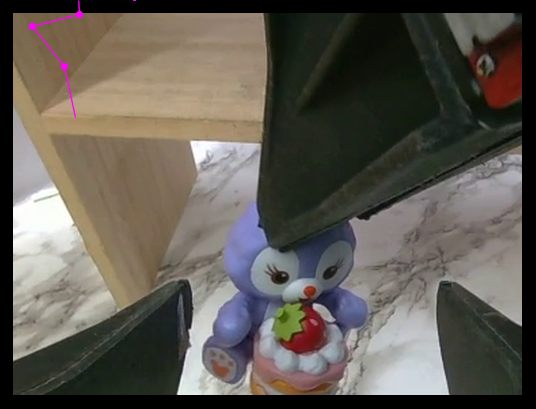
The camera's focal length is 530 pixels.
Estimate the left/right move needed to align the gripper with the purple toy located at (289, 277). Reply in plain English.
0.5cm left to line up with the purple toy located at (289, 277).
